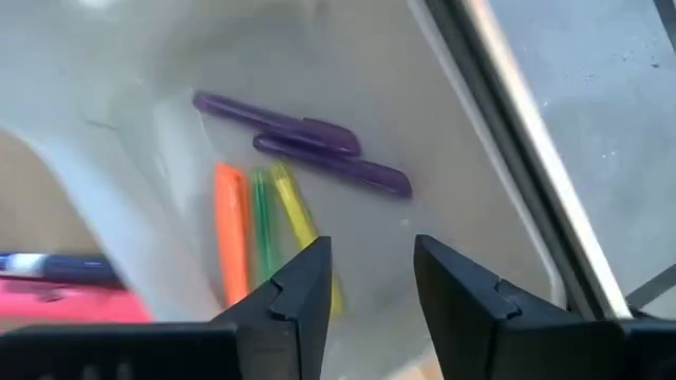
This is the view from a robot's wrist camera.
If a robot wrongly reported which side of the yellow marker at x=285, y=184 the blue marker at x=76, y=269 is on, what did it report, right or left?
=> right
For an observer opposite the camera and looking at it, does the blue marker at x=76, y=269 appear to the right of the yellow marker at x=285, y=184?
=> yes
